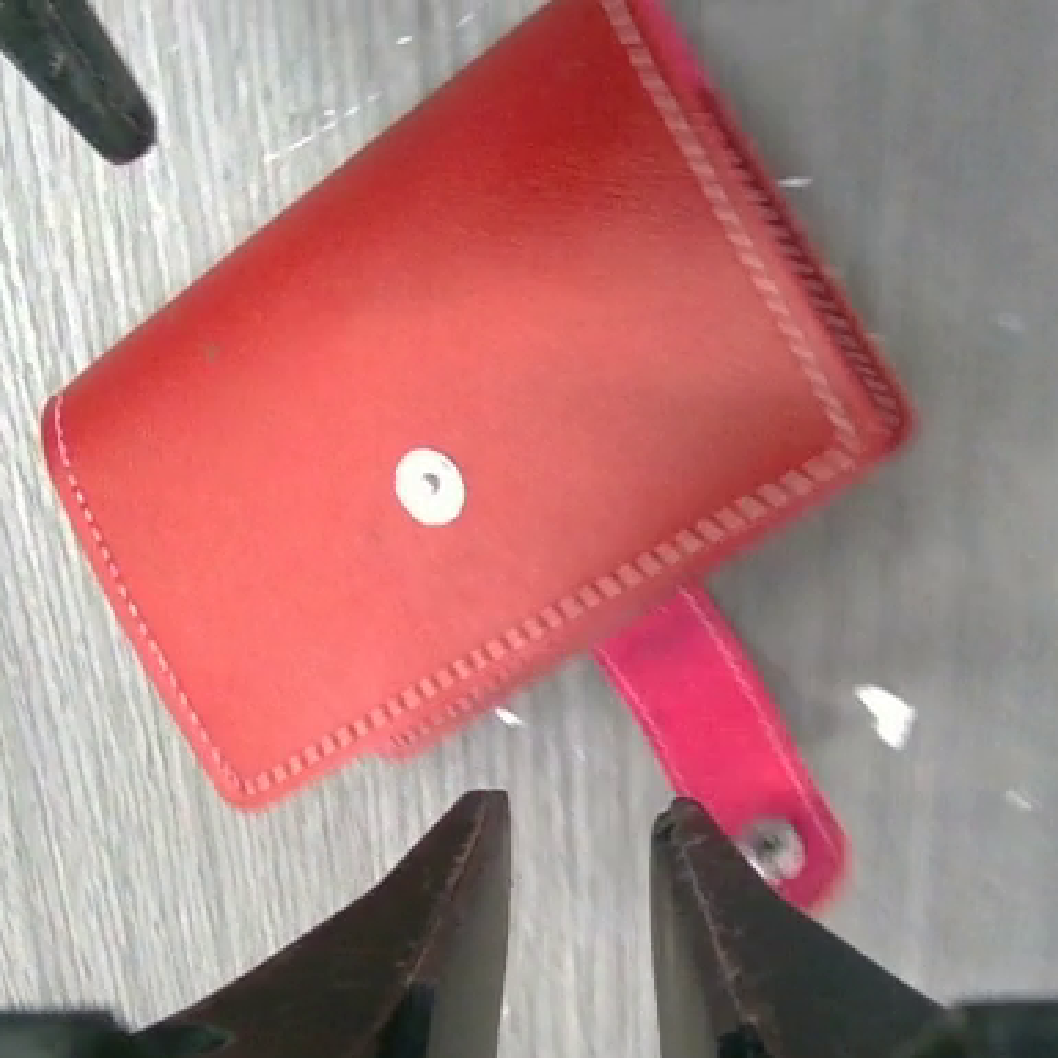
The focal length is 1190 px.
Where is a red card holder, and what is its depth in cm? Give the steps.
Position in the image: (509, 386)
Endpoints: (312, 194), (595, 643)
Apparent size = sqrt((595 - 312)^2 + (643 - 194)^2) = 531 px
Actual size ≈ 7.0 cm
Distance = focal length * actual size / apparent size = 1190 * 7.0 / 531 = 15.7 cm
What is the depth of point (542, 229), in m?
0.141
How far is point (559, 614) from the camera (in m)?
0.150
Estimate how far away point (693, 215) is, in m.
0.136
